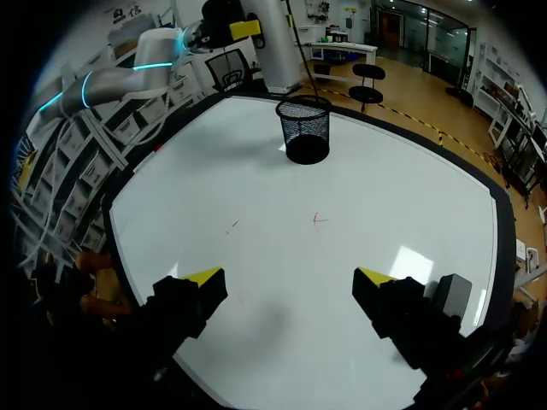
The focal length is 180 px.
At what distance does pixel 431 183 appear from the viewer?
0.813 ft

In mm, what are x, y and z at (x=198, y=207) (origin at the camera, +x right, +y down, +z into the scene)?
(-156, 5, 295)

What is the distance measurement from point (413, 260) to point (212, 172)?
0.382m

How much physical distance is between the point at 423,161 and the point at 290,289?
0.341m

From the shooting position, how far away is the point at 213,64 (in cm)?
135.4

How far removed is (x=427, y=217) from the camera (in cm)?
21.8

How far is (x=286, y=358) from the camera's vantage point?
0.156 meters

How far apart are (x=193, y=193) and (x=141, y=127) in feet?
6.004

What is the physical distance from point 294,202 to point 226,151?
0.206m

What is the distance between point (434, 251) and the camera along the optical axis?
7.43 inches

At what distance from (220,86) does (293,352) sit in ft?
6.920

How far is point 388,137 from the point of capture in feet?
1.061

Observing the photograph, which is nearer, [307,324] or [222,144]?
[307,324]

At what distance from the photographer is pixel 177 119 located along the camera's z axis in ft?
1.842

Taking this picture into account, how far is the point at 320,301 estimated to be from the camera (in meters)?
0.191

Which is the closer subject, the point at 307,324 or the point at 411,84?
the point at 307,324

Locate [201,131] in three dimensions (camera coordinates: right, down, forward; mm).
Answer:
(-243, -212, 447)

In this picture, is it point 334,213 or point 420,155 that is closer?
point 334,213

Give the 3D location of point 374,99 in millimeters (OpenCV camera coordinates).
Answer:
(782, -931, 1241)

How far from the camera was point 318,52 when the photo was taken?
10.992 feet

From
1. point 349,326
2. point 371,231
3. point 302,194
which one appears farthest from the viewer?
point 302,194

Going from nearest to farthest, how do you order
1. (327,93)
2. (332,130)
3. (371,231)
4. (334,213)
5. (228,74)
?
(371,231), (334,213), (332,130), (228,74), (327,93)

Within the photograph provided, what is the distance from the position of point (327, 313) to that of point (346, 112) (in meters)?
0.432
